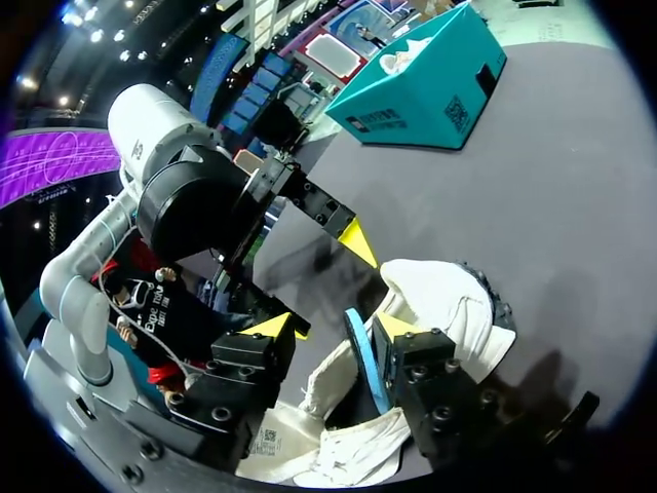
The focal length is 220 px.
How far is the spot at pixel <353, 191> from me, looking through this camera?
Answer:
Its depth is about 18.7in.
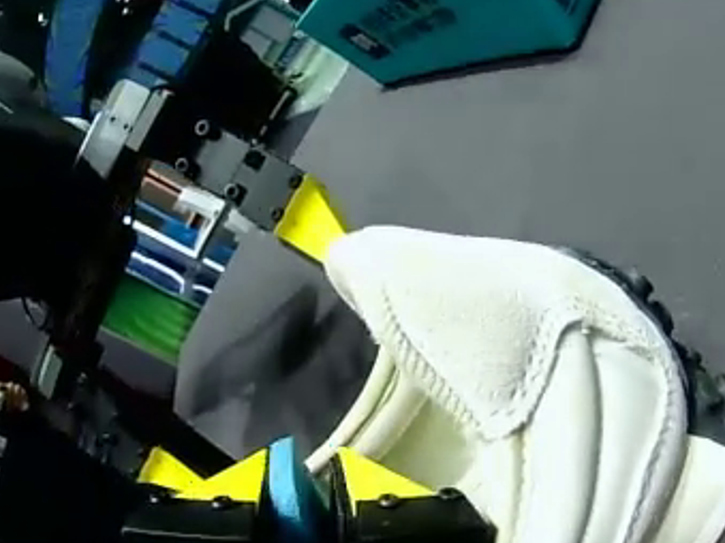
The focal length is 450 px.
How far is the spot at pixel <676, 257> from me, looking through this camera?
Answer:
Its depth is about 5.6in.
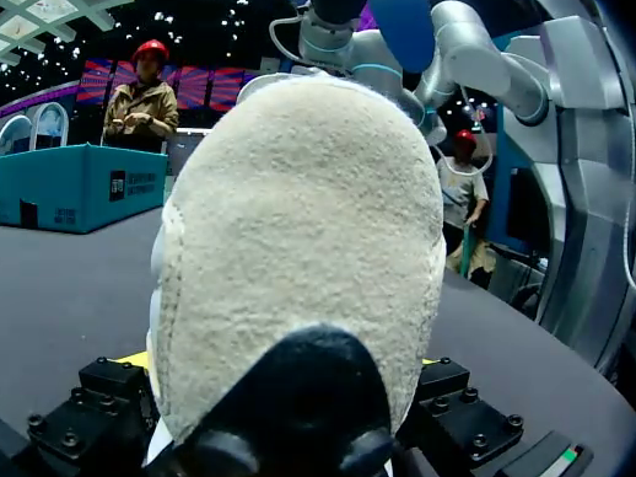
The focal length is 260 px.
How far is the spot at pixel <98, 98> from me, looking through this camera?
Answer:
Its depth is about 125.1in.
